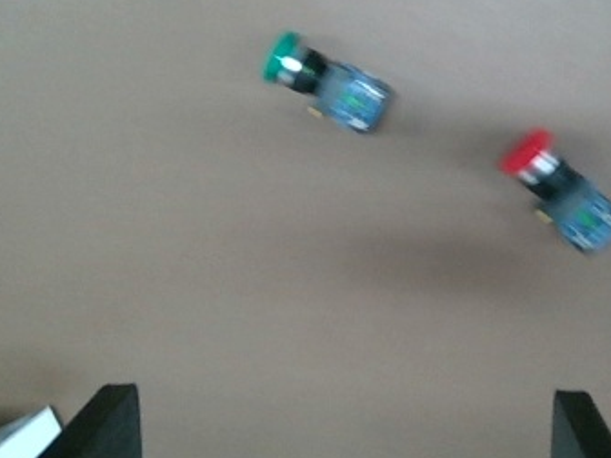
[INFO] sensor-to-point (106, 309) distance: 56 cm
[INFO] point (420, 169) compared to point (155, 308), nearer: Point (420, 169)
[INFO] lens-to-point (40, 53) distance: 52 cm
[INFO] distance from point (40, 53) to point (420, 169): 28 cm
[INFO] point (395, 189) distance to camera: 48 cm
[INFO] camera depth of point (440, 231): 48 cm
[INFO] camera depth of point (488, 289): 48 cm
